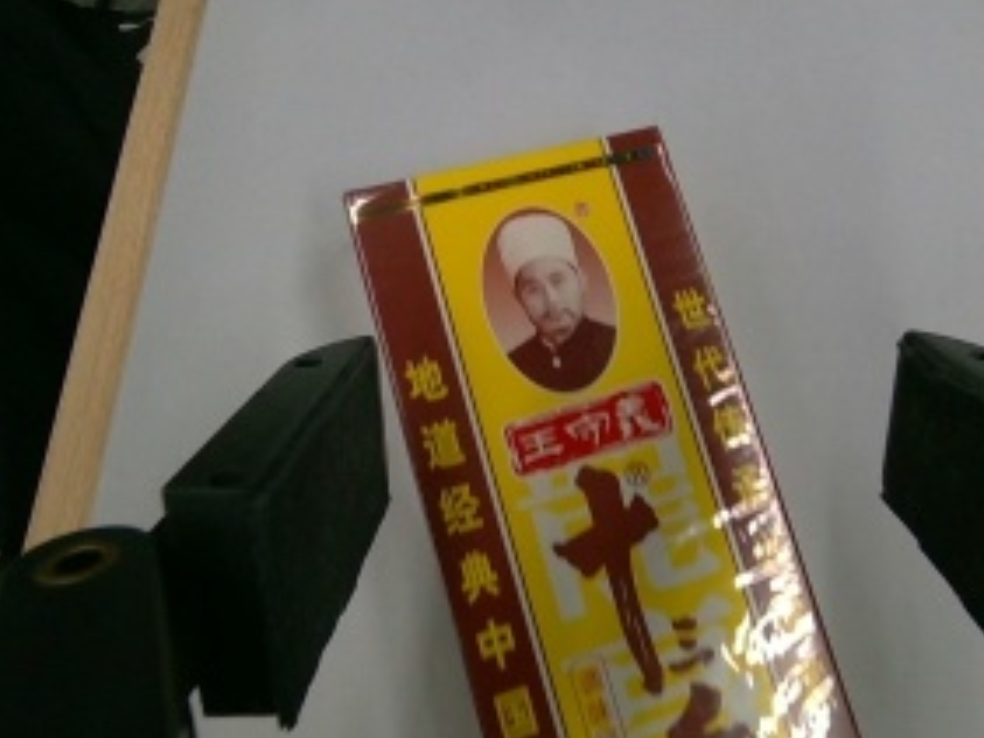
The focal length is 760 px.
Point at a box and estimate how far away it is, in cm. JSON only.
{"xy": [632, 606], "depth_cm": 12.5}
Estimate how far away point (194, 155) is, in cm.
15.4
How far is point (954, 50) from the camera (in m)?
0.188
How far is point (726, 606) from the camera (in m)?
0.127
